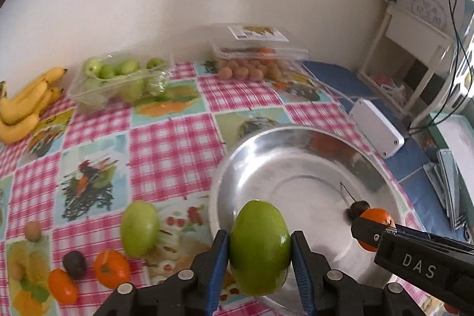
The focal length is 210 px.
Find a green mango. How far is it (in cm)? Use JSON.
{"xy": [260, 246], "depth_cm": 10.5}
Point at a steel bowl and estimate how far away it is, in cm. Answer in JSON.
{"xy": [288, 159], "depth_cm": 26.8}
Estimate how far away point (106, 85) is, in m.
0.218
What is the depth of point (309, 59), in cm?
49.0
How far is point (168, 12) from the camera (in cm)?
27.8
